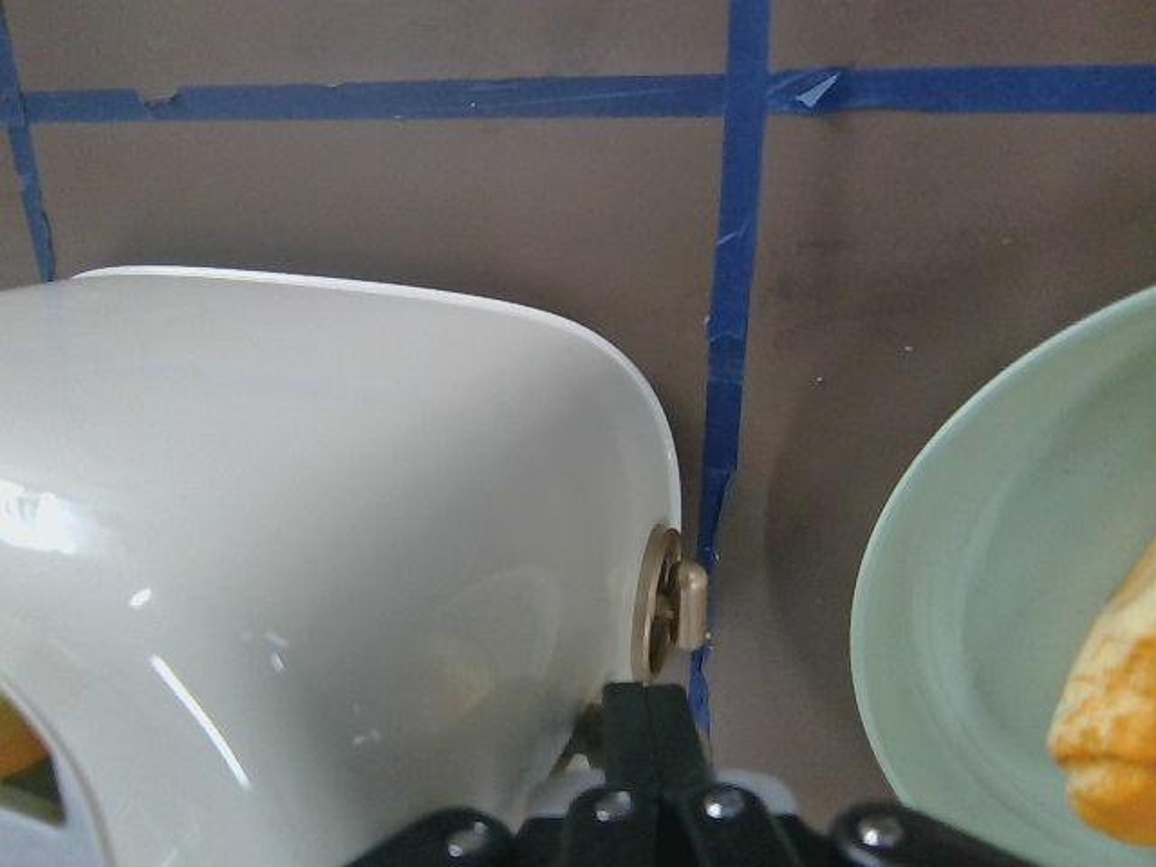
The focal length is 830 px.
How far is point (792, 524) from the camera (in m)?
0.24
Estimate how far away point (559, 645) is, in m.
0.16
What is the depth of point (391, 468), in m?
0.14
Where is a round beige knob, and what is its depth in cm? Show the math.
Location: (667, 605)
Edges: (667, 658), (679, 532)
Size in pixels = √((679 - 667)² + (658 - 532)²) = 127 px
Real size ≈ 3.3 cm
Depth = focal length · real size / size in pixels = 830 · 3.3 / 127 = 21.6 cm
